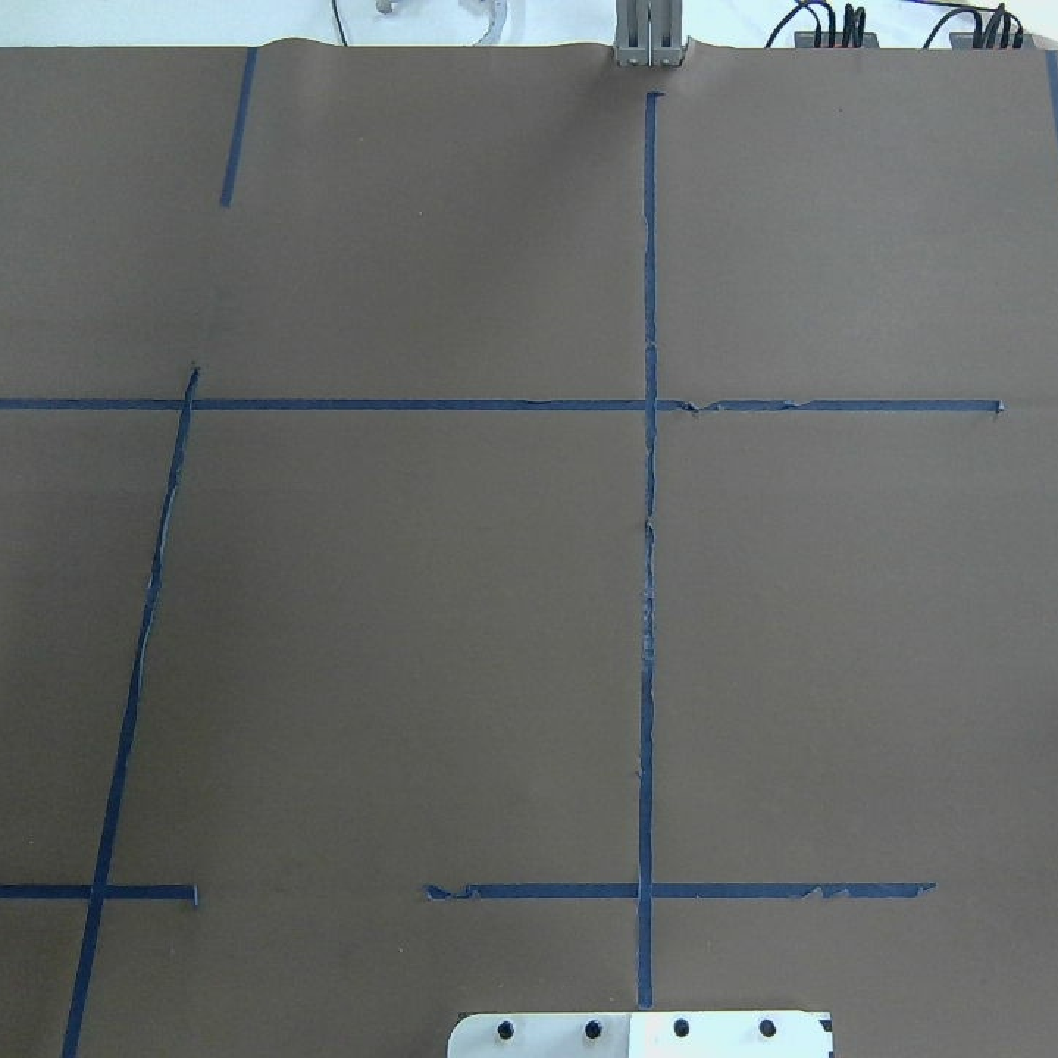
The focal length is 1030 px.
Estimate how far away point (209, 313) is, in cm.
92.7
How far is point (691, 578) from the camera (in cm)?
84.7
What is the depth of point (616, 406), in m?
0.895
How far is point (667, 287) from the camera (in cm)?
93.9
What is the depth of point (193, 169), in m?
0.981
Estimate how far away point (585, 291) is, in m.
0.936
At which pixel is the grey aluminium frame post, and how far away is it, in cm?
(647, 33), 99.4 cm
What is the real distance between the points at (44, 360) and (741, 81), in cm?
69.9
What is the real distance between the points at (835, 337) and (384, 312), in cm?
40.7
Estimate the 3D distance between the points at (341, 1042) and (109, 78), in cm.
92.5
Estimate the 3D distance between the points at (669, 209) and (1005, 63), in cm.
38.2
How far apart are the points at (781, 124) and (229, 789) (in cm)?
77.5
